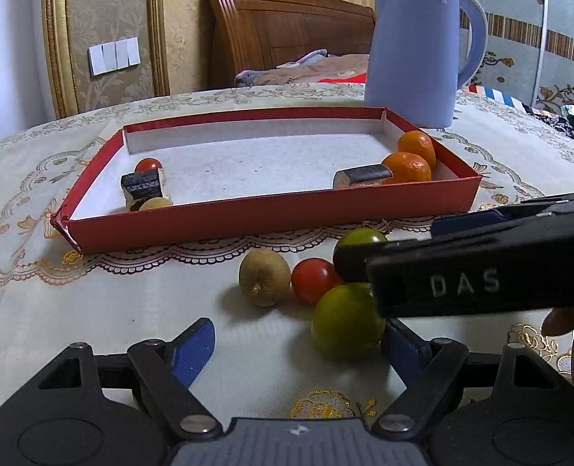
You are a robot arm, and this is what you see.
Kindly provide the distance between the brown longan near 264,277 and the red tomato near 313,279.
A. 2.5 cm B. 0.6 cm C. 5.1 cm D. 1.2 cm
A

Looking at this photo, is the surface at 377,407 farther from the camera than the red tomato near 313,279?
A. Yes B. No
B

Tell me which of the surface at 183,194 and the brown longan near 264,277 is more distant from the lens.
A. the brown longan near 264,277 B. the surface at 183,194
B

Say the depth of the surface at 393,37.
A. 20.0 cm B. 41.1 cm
B

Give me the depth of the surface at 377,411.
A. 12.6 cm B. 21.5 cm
A

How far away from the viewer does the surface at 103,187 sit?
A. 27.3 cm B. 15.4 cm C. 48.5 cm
A

